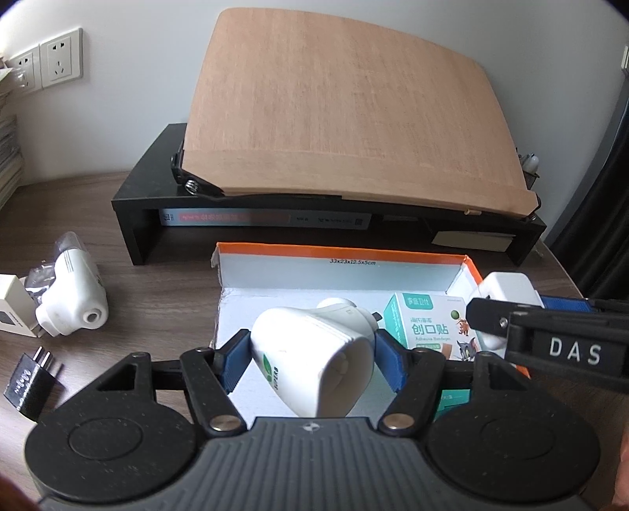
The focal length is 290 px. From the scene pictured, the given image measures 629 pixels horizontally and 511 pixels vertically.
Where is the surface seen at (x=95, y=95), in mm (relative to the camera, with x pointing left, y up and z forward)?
(315, 250, 278)

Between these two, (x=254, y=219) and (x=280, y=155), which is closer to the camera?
(x=280, y=155)

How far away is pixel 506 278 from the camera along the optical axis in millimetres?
143

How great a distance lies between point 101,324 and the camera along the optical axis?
7.24 inches

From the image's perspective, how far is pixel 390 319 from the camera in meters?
0.224

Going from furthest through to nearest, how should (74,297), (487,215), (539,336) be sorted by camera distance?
1. (487,215)
2. (74,297)
3. (539,336)

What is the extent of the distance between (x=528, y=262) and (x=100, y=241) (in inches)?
22.27

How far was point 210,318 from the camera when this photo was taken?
0.728 feet

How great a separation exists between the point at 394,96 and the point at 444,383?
0.283 meters

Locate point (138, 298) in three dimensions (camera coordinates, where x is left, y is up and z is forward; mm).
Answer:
(151, -26, 222)

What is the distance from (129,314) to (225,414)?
0.197 meters

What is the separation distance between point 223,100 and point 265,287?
172 mm

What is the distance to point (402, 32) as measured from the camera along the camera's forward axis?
0.949 feet

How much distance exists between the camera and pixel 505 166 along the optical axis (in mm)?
283

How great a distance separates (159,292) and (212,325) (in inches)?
2.42

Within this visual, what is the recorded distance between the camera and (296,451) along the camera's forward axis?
51mm

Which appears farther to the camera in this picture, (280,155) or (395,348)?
(280,155)

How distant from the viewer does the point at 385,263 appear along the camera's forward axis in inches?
9.60

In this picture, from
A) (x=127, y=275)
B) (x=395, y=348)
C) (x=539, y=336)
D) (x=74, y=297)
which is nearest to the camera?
(x=539, y=336)

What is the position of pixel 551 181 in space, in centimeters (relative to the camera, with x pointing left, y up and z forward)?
(-57.6, 21.0, 51.1)

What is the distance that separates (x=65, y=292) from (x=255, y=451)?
0.205m

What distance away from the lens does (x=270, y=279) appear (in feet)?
0.786
